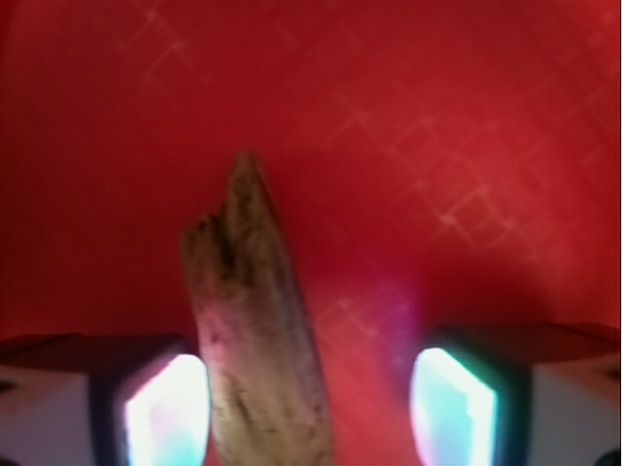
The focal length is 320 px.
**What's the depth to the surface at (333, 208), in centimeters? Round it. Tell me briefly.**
Measured from the camera, the surface at (333, 208) is 8 cm away.

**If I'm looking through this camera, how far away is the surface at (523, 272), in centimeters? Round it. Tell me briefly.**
In this image, the depth of the surface at (523, 272) is roughly 8 cm.

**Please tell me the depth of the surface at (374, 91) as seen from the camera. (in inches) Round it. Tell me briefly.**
The surface at (374, 91) is at a depth of 3 in.

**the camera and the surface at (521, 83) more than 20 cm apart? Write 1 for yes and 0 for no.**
0

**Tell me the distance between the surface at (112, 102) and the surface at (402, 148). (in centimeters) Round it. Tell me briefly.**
The surface at (112, 102) and the surface at (402, 148) sit about 7 cm from each other.

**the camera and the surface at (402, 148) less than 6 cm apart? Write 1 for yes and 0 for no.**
0

